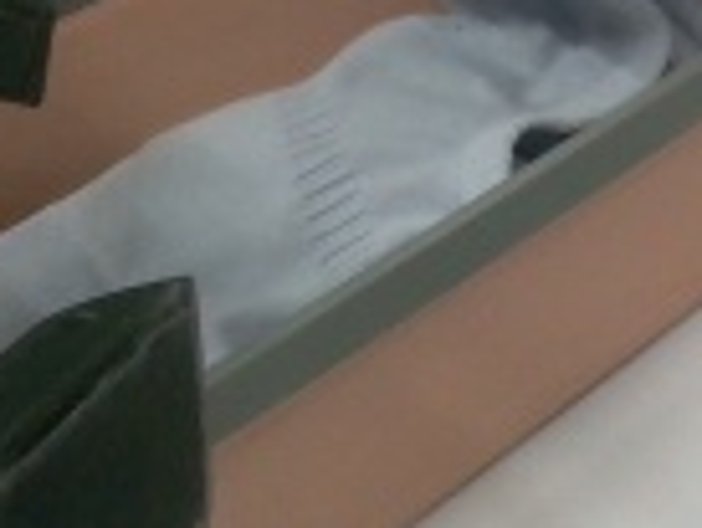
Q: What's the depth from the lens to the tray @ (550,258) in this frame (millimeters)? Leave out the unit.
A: 254
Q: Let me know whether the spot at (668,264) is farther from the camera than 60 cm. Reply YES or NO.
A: NO
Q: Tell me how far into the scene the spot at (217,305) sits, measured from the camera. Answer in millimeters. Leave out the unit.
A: 275
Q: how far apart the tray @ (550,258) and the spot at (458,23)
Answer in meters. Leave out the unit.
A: 0.141
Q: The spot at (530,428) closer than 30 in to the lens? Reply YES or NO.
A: YES
